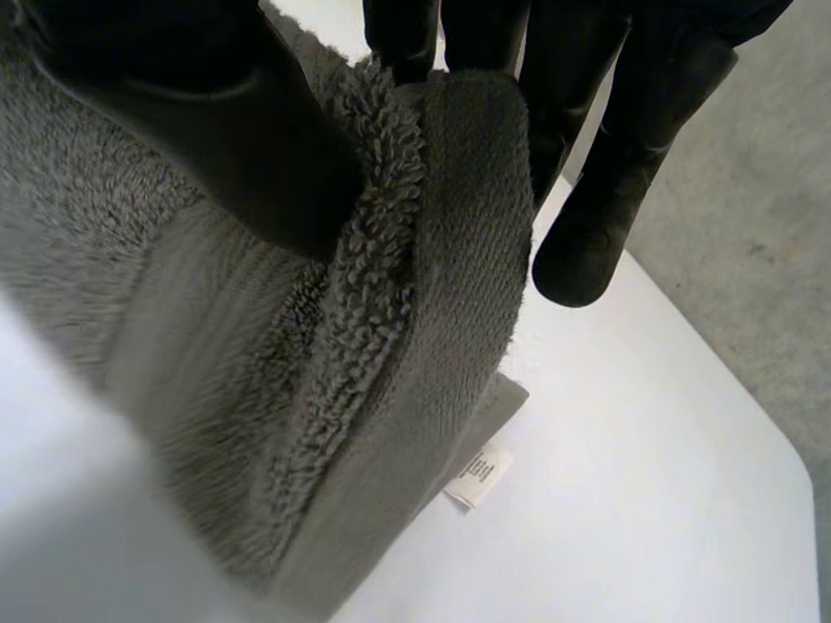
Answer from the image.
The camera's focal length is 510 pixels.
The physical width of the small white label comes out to 18 mm.
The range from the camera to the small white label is 265 mm.
